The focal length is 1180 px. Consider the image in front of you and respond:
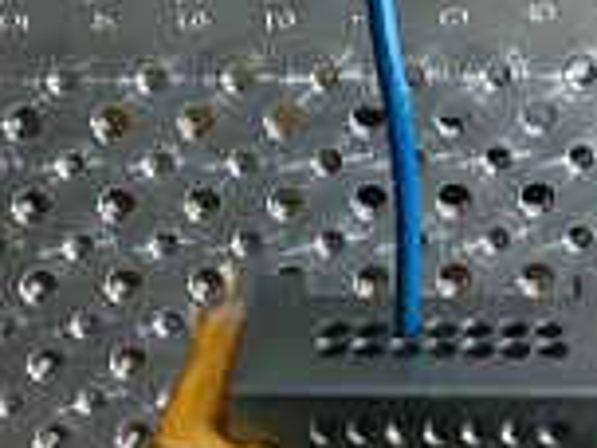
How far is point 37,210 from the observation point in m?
0.29

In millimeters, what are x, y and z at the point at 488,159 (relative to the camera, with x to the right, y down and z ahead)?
(46, -16, 281)

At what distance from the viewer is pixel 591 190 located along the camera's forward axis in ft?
0.91

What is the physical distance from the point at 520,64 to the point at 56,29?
0.11 metres

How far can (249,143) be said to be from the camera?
279 mm

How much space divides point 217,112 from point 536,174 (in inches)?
3.00

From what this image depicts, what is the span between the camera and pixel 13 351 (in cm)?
29.9

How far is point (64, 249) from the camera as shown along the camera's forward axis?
0.955ft

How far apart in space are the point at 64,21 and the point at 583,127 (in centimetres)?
12.2

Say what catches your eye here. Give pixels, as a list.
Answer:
- connector (441, 367)

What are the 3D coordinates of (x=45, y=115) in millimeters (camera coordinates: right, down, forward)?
(-58, -25, 282)

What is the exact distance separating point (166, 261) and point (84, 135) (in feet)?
0.12

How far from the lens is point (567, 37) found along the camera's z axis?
0.27 meters

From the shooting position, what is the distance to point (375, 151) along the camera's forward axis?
278 millimetres

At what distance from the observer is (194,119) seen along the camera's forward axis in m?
0.28
